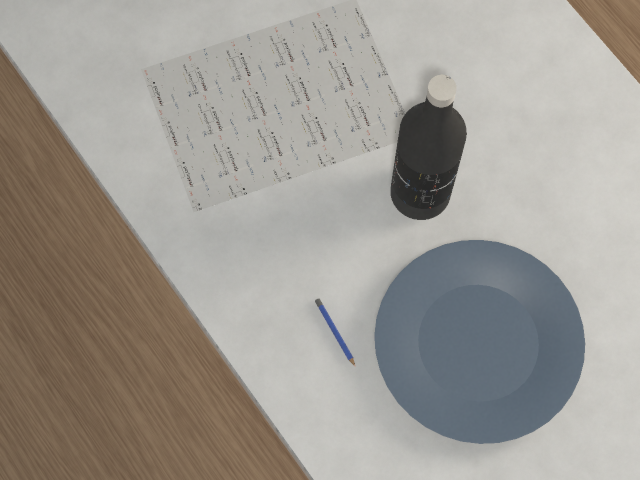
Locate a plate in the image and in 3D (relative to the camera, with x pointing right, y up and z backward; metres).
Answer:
[479, 341], at (0.192, -0.122, -1.674)

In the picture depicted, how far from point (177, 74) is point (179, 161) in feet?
0.398

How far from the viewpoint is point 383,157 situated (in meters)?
1.756

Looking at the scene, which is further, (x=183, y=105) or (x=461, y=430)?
(x=183, y=105)

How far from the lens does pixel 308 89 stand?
5.861 feet

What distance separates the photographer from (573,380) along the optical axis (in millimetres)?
1646

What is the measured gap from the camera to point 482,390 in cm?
165.4

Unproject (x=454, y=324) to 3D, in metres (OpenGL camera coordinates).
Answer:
(0.163, -0.102, -1.681)

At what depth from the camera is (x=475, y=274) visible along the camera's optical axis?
5.570 feet

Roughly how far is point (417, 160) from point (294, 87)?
290 mm

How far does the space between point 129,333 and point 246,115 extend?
0.757m

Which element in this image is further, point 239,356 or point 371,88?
point 371,88

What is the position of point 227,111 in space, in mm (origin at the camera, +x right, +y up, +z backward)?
(-118, 164, -1775)

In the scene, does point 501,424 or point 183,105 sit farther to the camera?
point 183,105

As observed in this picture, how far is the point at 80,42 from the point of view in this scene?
1.806 metres

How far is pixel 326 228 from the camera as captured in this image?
1724 millimetres

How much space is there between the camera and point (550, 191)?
174.3 centimetres

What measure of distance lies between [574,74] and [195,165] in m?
0.502
